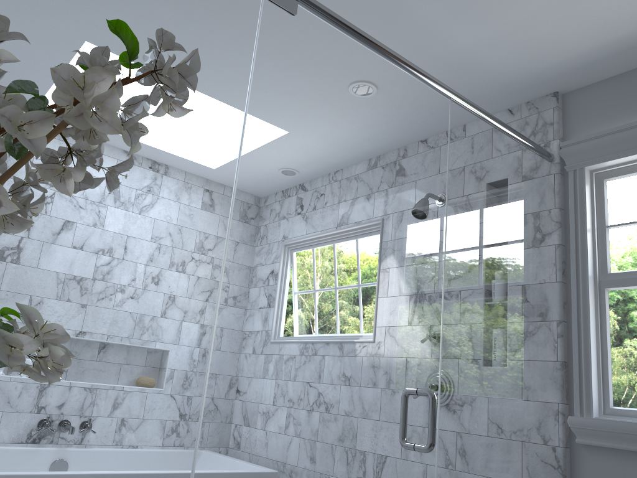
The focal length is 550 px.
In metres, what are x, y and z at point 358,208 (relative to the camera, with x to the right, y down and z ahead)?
(0.42, -0.32, 5.84)

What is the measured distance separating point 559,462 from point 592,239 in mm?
895

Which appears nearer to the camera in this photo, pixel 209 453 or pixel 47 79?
pixel 209 453

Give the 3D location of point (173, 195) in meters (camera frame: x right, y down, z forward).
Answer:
(-1.58, -0.48, 6.01)

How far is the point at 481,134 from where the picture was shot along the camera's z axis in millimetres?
6155

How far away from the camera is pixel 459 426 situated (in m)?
4.29

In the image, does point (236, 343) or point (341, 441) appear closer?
point (341, 441)

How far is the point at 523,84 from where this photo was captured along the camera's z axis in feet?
8.20

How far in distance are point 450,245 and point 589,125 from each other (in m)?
3.05

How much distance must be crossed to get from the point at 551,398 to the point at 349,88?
354 cm

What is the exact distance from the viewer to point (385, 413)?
14.4ft

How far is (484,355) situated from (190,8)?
13.9 ft

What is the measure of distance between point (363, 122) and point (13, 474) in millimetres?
4405

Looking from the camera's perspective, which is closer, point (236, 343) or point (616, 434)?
point (616, 434)

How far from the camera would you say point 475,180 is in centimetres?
584

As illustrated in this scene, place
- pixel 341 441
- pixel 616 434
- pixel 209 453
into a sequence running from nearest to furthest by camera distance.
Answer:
pixel 616 434 < pixel 341 441 < pixel 209 453

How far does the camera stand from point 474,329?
486cm

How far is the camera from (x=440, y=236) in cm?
546

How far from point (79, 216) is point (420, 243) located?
3383 mm

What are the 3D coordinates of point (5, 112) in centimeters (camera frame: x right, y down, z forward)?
(-35, -14, 63)

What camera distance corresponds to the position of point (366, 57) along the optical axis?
5762mm

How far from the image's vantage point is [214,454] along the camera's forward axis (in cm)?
467

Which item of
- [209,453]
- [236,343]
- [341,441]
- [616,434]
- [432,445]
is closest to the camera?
[432,445]
